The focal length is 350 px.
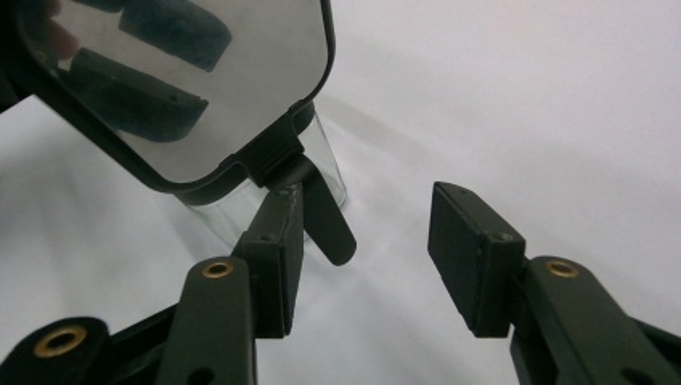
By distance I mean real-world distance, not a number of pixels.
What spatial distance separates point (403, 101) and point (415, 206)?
0.288 feet

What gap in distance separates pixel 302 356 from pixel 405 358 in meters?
0.047

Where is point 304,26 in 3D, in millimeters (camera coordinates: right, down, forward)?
(-10, -49, 102)

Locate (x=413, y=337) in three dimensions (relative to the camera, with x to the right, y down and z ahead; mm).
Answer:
(33, 64, 154)

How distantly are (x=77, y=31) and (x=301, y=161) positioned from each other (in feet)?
0.211

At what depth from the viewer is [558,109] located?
0.205 m

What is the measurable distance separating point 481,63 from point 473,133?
2.73 inches

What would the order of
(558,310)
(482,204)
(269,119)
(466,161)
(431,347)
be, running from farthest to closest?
(466,161)
(431,347)
(269,119)
(482,204)
(558,310)

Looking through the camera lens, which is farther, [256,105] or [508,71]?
[508,71]

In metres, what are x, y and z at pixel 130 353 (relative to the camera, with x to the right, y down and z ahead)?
(-0.038, 0.029, 0.063)

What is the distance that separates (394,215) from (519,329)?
12.3cm

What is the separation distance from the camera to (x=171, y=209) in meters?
0.242

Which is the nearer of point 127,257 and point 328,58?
point 328,58

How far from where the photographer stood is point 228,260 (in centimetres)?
7.2

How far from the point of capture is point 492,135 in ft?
0.679

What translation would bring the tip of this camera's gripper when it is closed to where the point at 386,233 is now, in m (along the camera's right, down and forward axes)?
(0.016, 0.013, 0.075)

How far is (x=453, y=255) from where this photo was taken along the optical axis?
89 millimetres

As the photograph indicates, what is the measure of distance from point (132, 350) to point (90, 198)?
26.4 centimetres

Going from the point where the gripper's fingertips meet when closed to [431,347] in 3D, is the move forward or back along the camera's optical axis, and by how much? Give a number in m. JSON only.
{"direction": "forward", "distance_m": 0.037}

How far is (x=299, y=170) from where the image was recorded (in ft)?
0.366

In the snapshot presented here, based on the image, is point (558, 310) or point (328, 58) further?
point (328, 58)

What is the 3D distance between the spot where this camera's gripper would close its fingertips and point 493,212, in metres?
0.040

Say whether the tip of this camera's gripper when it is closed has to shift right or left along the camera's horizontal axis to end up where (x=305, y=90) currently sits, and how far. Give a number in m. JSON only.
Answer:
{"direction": "left", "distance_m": 0.020}

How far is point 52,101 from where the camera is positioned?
6.9 centimetres

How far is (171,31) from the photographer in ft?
0.256

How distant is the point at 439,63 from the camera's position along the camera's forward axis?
259 mm

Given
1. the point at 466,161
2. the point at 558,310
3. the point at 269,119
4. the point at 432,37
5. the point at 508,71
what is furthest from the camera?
the point at 432,37
